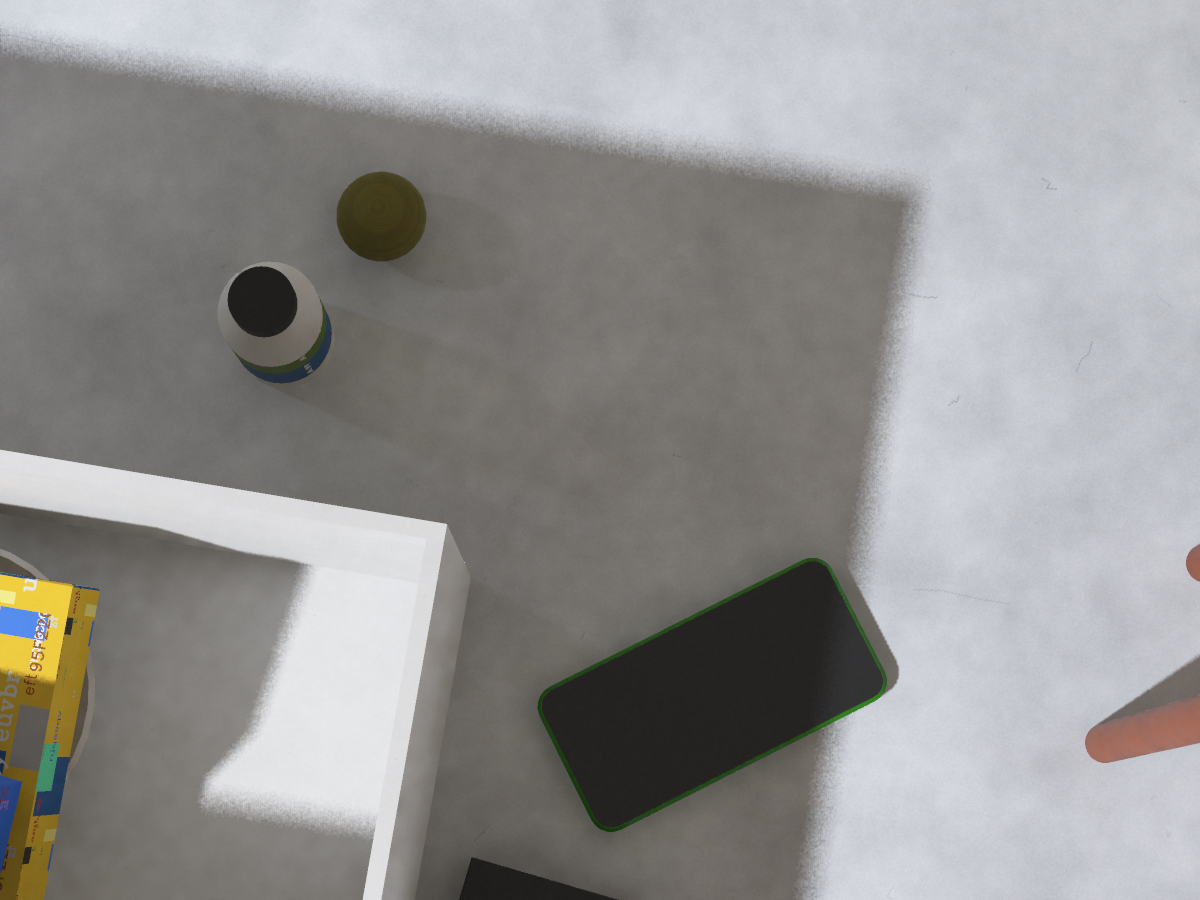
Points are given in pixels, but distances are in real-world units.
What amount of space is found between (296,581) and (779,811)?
25.2 cm

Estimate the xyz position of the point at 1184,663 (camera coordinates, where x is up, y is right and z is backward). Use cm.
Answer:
(-10.1, 27.6, -142.2)

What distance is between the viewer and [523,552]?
1.430m

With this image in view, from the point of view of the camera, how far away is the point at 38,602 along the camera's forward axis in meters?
1.322

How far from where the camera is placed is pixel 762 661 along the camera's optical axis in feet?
4.641

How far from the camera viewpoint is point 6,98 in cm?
146.1

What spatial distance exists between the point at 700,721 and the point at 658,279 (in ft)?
0.701

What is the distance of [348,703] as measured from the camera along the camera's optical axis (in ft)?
4.650

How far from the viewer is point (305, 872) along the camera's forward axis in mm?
1406

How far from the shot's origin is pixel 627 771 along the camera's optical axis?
140.7 cm

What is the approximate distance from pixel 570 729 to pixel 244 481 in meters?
0.196

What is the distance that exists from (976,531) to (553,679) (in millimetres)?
213

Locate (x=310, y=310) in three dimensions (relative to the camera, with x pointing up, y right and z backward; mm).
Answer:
(63, -131, -1366)

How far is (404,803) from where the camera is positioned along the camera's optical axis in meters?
1.232

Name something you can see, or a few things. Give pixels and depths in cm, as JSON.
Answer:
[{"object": "phone", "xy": [711, 694], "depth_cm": 141.2}, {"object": "ball", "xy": [381, 216], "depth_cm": 141.0}]
